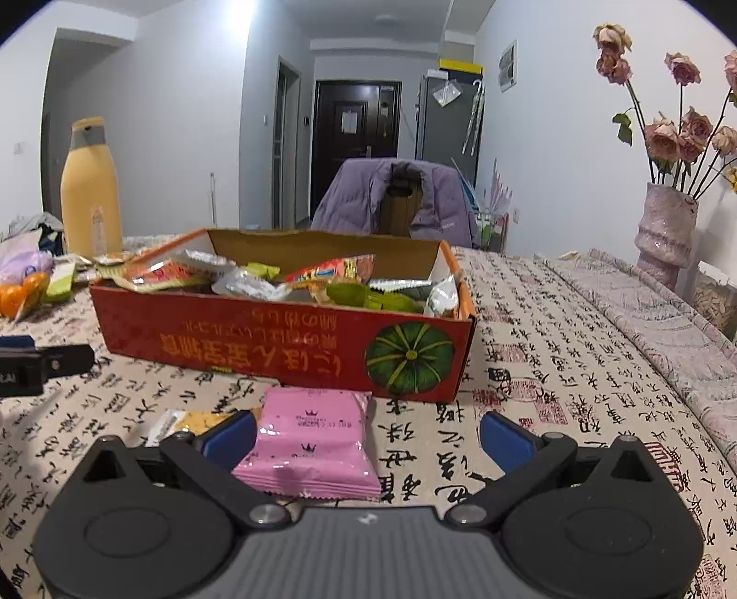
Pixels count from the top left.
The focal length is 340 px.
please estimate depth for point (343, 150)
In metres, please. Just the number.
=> 4.24
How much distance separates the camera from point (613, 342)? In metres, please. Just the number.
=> 0.35
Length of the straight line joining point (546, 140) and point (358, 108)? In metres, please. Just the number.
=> 3.58
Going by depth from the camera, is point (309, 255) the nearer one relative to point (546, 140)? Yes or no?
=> yes
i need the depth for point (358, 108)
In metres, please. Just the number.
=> 3.95
